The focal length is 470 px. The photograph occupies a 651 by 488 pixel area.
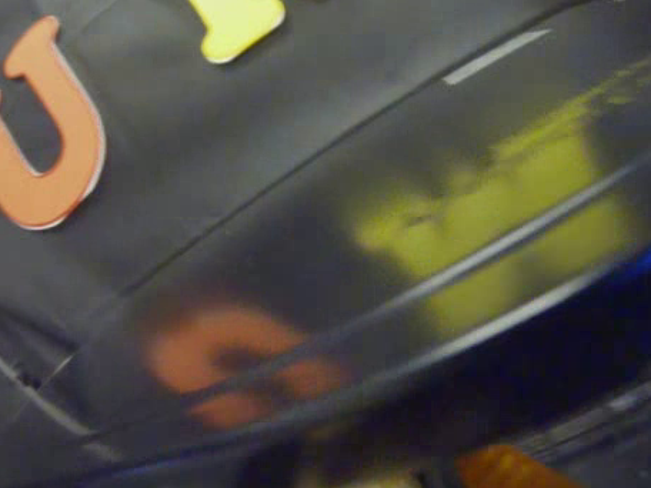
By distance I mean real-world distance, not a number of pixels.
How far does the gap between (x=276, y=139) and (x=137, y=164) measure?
0.633 feet

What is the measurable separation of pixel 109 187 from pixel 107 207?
0.032 metres

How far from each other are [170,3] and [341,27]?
8.81 inches

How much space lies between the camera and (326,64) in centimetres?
48.3

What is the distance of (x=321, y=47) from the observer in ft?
1.567

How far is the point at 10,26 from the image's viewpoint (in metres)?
0.516

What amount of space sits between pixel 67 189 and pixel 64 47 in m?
0.233

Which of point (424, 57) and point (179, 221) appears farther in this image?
point (179, 221)

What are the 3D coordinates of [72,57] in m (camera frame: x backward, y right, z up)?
(-0.520, -0.356, 0.291)

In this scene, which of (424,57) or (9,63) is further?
(9,63)

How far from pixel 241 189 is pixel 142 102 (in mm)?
187

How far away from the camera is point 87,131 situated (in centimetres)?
55.3

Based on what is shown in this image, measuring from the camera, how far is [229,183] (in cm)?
54.5

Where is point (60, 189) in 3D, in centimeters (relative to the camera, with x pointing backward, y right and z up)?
(-59.1, -38.9, 9.0)

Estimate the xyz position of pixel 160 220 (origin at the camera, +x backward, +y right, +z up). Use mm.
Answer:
(-579, -218, 35)

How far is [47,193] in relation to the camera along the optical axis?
1.964 ft

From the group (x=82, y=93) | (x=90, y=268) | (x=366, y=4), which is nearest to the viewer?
(x=366, y=4)

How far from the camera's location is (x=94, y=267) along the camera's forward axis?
24.65 inches

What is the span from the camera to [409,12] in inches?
17.62

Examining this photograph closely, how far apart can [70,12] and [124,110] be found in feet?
0.670

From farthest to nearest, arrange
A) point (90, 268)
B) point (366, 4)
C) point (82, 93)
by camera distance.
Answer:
point (90, 268) → point (82, 93) → point (366, 4)

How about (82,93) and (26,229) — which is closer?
(82,93)

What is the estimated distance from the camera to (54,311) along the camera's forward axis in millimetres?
680
